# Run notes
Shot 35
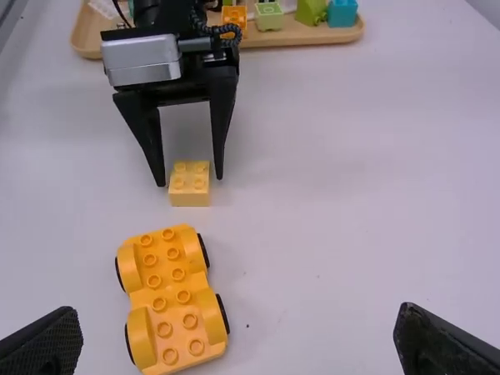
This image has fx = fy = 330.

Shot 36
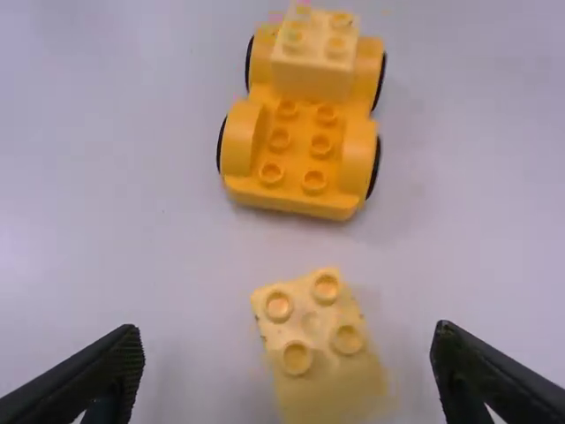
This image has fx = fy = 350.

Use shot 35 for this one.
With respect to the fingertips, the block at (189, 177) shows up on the left side of the frame.
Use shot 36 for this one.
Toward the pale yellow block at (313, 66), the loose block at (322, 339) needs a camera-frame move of 0 mm left, 92 mm up and 27 mm forward.
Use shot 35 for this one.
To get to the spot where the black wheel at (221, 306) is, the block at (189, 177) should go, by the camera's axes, 28 mm right, 87 mm down and 59 mm back.
